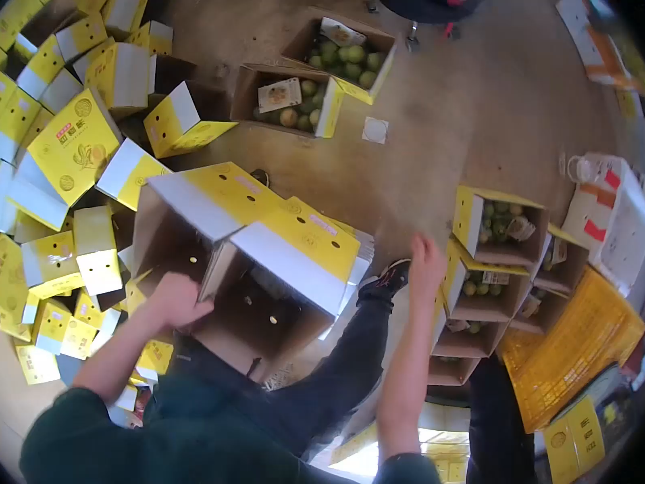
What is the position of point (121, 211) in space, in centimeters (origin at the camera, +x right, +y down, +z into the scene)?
(-81.5, -12.3, 75.5)

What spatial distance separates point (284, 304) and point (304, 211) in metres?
0.269

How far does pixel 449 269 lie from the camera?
820 millimetres

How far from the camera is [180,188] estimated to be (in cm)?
37.0

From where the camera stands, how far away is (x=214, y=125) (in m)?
0.764

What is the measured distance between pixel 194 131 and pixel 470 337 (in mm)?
1330

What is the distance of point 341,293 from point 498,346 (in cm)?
104.8

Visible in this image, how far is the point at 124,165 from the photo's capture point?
51.5cm

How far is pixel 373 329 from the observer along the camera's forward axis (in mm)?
739

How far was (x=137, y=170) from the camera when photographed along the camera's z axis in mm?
572

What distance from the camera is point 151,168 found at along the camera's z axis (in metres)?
0.604

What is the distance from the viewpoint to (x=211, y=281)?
358 mm

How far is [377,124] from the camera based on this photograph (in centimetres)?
80.0

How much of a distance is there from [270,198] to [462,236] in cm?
63.0

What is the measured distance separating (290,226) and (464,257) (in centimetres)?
59.9

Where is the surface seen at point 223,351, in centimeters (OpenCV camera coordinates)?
(-20.3, 23.1, 44.9)

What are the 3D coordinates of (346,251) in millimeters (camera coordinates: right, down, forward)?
(47, 19, 477)

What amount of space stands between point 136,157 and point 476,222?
101.8 cm
